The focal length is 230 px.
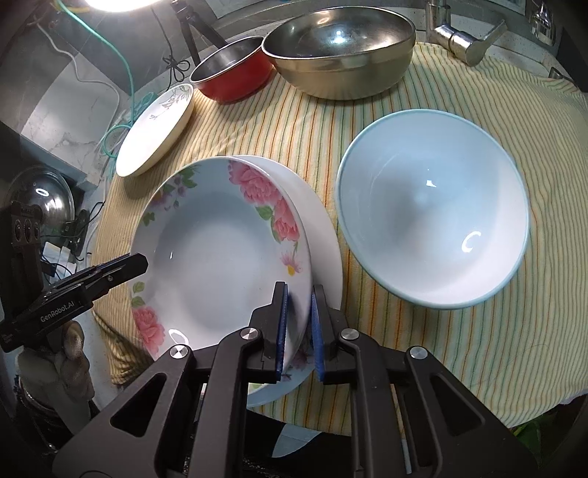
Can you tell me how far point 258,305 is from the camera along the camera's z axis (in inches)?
5.86

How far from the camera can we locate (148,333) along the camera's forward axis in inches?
6.07

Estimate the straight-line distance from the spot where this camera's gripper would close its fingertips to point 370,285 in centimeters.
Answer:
5.2

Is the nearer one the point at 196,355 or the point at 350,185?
the point at 196,355

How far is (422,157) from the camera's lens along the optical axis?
4.72 inches

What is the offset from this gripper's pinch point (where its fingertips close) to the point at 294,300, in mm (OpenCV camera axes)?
(-1, -1, -12)

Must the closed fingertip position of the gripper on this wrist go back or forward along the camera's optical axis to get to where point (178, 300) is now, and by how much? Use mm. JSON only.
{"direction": "forward", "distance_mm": 46}

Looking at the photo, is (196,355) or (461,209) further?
(461,209)

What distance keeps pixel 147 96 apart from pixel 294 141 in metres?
0.551

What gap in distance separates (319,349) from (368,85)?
186mm

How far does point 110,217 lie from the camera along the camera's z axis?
0.295 m

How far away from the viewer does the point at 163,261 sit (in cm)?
18.5

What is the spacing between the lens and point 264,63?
21.0 cm

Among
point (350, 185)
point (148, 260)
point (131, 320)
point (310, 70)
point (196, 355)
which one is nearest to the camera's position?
point (196, 355)

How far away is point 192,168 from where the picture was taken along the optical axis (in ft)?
0.539

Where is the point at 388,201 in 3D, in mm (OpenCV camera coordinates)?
(57, -19, 131)

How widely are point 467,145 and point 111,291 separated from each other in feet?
1.384

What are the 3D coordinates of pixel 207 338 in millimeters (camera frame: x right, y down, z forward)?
(-71, 85, 160)

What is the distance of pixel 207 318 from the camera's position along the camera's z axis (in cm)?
16.5

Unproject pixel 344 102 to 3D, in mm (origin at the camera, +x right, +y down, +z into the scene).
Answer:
(49, -129, 195)

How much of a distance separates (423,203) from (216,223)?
15.7 centimetres

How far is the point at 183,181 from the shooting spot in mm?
171

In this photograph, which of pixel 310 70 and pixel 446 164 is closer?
pixel 446 164

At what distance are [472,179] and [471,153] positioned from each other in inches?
0.63

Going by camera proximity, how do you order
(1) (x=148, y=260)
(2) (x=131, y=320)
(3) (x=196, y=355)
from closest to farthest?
(3) (x=196, y=355), (1) (x=148, y=260), (2) (x=131, y=320)

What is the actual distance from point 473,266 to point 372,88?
0.154m

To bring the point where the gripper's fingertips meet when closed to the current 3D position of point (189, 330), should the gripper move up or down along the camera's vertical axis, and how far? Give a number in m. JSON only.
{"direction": "down", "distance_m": 0.046}
